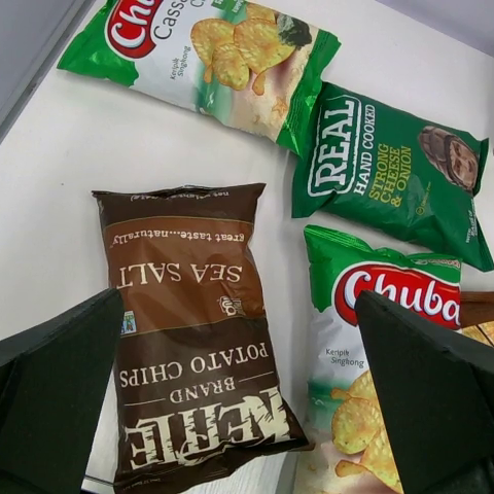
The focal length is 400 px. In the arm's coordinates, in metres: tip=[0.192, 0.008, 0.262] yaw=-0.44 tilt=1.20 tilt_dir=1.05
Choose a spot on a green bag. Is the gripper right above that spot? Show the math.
Green bag: pixel (391, 170)
Where the gripper would land: (191, 349)
Offset right in the picture ≈ 0.198 m
Offset up in the picture ≈ 0.190 m
Picture right, in the arm's axes = (cos(yaw), sin(yaw)) = (cos(-0.44), sin(-0.44)) = (0.905, -0.426)
Picture up, in the arm's axes = (-sin(yaw), cos(yaw)) = (0.426, 0.905)
Move = offset right × picture right + offset up × picture up = 0.198 × (0.905, -0.426) + 0.190 × (0.426, 0.905) = (0.260, 0.088) m
Target = tip + move = (0.192, 0.008) + (0.260, 0.088) = (0.452, 0.096) m
Distance to move = √(0.260² + 0.088²) = 0.274 m
Lined up (within 0.02 m)? 0.274 ≥ 0.02, so no
